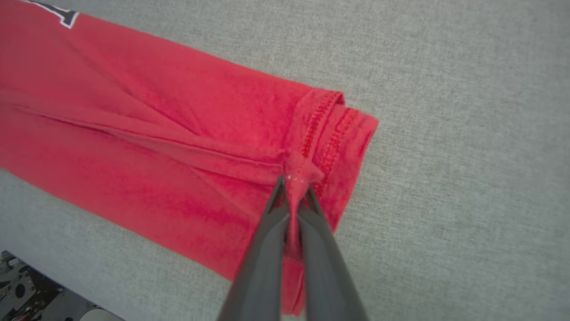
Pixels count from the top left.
farther from camera: pixel x=276, y=113 or the red stitched hem at x=327, y=129? -> Pixel x=276, y=113
Give an estimate of the distance between pixel x=254, y=148 and the red stitched hem at x=327, y=129. -> 4.3 cm
How far is pixel x=73, y=167 from me, looking through this camera? -> 15.2 cm
Tell me the distance between the camera and pixel x=463, y=80. -> 12.6 cm
Tell me the distance between the camera and pixel x=254, y=148. -> 12.6 cm
Give the depth of pixel x=499, y=222 relative to the camera. -> 11.3 cm
